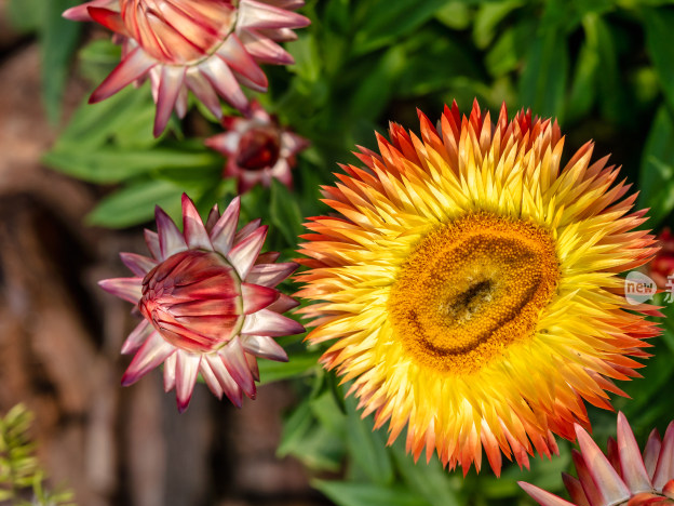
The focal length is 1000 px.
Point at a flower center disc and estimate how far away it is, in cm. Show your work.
Position in the image: (472, 291)
Opposite edges: (405, 345), (548, 232)
Apparent size = sqrt((548 - 405)^2 + (345 - 232)^2) = 182 px
Real size: about 2.6 cm
Depth = focal length * real size / apparent size = 1000 * 2.6 / 182 = 14.3 cm
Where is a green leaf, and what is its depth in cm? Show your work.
Position in the image: (126, 161)
Opposite edges: (42, 161), (221, 159)
Apparent size = sqrt((221 - 42)^2 + (161 - 159)^2) = 179 px
Real size: about 3.5 cm
Depth = focal length * real size / apparent size = 1000 * 3.5 / 179 = 19.6 cm
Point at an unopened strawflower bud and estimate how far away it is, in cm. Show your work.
Position in the image: (205, 303)
Opposite edges: (186, 407), (188, 197)
Apparent size = sqrt((188 - 186)^2 + (407 - 197)^2) = 210 px
Real size: about 2.8 cm
Depth = focal length * real size / apparent size = 1000 * 2.8 / 210 = 13.3 cm
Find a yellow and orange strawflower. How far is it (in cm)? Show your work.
Position in the image: (476, 284)
Opposite edges: (421, 116), (531, 453)
Apparent size = sqrt((531 - 421)^2 + (453 - 116)^2) = 354 px
Real size: about 4.9 cm
Depth = focal length * real size / apparent size = 1000 * 4.9 / 354 = 13.8 cm
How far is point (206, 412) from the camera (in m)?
0.220
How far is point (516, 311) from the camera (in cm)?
14.2
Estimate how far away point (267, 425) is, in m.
0.224
